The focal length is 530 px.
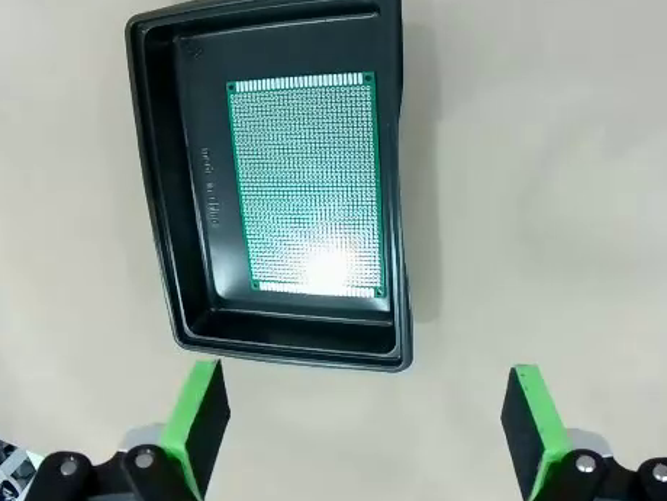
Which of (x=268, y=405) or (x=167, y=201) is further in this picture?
(x=268, y=405)

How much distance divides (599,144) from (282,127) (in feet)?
0.52

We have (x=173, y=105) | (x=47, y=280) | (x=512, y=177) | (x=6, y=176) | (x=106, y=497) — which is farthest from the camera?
(x=47, y=280)

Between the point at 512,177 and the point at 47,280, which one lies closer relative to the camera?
the point at 512,177

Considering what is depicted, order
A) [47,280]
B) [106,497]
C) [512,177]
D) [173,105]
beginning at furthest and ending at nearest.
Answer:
[47,280] > [173,105] > [512,177] > [106,497]

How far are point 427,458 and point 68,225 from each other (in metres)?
0.29

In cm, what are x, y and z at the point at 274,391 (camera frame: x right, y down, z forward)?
(-3.9, 9.3, 33.3)

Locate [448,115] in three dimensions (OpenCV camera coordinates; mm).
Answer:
(54, -64, 236)

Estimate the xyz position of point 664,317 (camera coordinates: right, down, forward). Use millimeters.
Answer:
(178, 38, 239)

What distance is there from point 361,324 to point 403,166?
0.09 m

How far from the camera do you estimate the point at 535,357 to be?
0.27 metres

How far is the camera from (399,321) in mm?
251

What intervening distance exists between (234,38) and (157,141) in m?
0.07

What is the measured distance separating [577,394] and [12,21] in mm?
439

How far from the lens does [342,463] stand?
34.2cm

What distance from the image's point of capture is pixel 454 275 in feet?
0.87

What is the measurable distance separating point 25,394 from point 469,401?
418 millimetres

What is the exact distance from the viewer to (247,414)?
349 millimetres

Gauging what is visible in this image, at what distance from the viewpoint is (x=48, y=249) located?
13.78 inches

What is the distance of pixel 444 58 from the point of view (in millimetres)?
226

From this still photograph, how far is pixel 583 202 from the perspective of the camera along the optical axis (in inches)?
9.13

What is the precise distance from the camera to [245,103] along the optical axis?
0.26m
